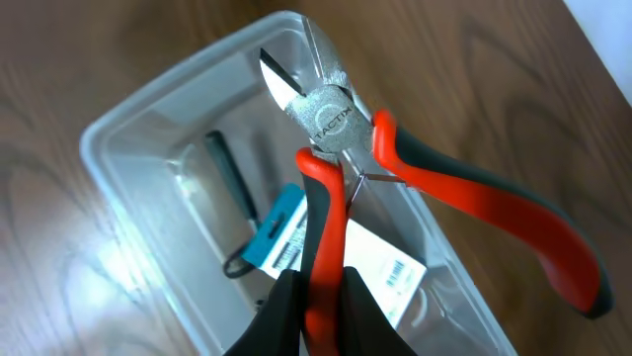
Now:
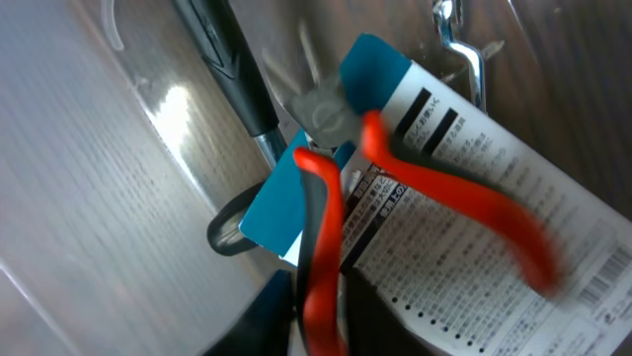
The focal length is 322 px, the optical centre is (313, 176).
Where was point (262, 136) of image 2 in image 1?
[251, 220]
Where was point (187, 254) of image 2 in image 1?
[207, 284]
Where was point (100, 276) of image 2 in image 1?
[156, 300]
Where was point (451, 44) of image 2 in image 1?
hidden
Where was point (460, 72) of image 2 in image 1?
hidden
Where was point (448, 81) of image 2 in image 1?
hidden
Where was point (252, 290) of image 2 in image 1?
[242, 302]
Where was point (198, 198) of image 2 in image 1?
[216, 252]
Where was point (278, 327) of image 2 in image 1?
on the gripper
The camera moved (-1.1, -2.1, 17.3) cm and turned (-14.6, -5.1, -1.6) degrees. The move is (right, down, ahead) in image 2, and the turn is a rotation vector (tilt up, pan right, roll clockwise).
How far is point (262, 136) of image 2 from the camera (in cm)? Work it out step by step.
Same point in image 1: (251, 220)
Lens distortion: small
Corrected for the turn = (251, 220) rotated by (14.6, 5.1, 1.6) degrees = (280, 136)
Shift in x = 280 - 262 = 18 px
Pixels from centre = 280 - 313 = -33 px
Depth = (focal length · move right - pixels from centre · move ahead) / shift = (322 · (-1.1) - (-33) · 17.3) / 18 = (-354.2 - (-570.9)) / 18 = 216.7 / 18 = 12.0 cm
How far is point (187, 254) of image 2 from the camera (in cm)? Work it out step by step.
Same point in image 1: (207, 284)
Lens distortion: small
Corrected for the turn = (207, 284) rotated by (14.6, 5.1, 1.6) degrees = (241, 194)
Shift in y = 194 - 254 = -60 px
Pixels from centre = 194 - 176 = 18 px
Depth = (focal length · move down - pixels from centre · move ahead) / shift = (322 · (-2.1) - 18 · 17.3) / (-60) = (-676.2 - 311.4) / (-60) = -987.6 / (-60) = 16.5 cm
